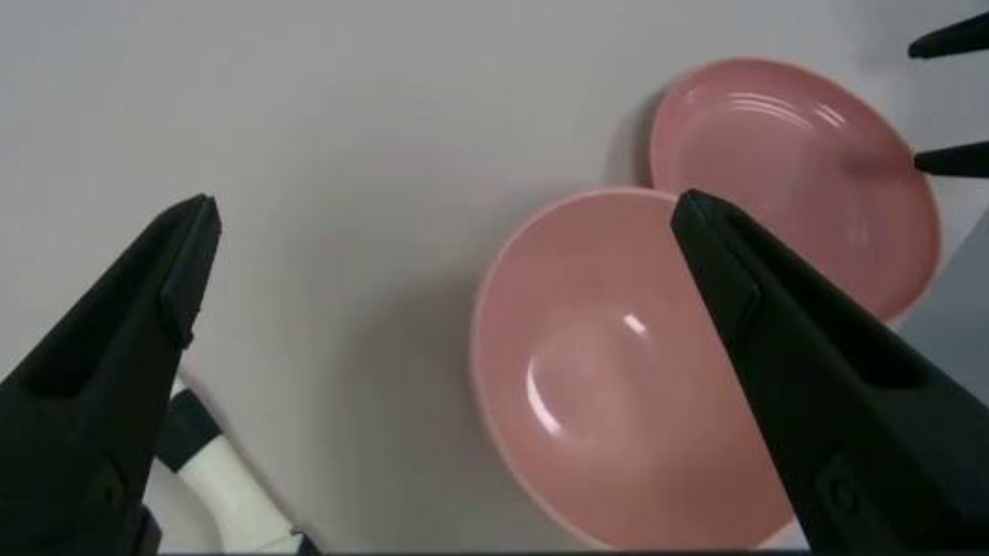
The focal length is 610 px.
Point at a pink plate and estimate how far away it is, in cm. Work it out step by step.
Pixel: (767, 139)
Endpoints: (670, 91), (939, 248)
Apparent size = sqrt((939 - 670)^2 + (248 - 91)^2) = 311 px
Physical size: about 17.9 cm
Distance = focal length * physical size / apparent size = 610 * 17.9 / 311 = 35.1 cm
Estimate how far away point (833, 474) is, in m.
0.084
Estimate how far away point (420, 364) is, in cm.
31.1
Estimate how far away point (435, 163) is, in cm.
35.6
